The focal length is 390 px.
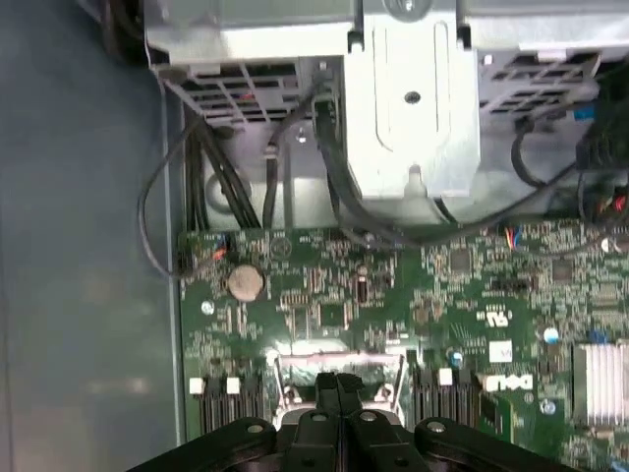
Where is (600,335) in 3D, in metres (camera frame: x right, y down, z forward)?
(0.163, 0.054, 0.218)

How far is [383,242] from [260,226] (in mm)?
75

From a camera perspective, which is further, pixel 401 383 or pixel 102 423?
pixel 401 383

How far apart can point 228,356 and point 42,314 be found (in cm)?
12.2

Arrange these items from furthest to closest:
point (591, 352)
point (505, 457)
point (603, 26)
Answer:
1. point (591, 352)
2. point (603, 26)
3. point (505, 457)

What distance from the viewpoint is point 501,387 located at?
224 mm

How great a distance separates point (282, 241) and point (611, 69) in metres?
0.172

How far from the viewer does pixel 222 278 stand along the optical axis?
22.5 cm

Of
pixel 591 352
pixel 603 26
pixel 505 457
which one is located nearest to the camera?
pixel 505 457

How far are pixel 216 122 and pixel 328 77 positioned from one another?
3.44 inches

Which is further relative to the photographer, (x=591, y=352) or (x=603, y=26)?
(x=591, y=352)

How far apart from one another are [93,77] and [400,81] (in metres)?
0.118

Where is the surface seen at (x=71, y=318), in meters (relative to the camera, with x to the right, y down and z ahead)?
(-0.083, 0.027, 0.134)

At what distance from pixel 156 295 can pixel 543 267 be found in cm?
21.4

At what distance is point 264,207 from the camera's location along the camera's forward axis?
23.7 cm

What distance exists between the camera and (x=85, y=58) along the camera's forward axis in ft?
0.480

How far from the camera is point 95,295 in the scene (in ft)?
0.490

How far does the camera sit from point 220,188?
24.0 centimetres

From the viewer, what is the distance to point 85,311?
14.3 centimetres

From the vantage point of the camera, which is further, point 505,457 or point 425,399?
point 425,399

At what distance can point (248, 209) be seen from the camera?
0.773 feet

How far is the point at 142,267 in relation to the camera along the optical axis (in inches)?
7.39

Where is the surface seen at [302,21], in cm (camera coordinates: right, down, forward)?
(-0.4, -8.0, 14.2)
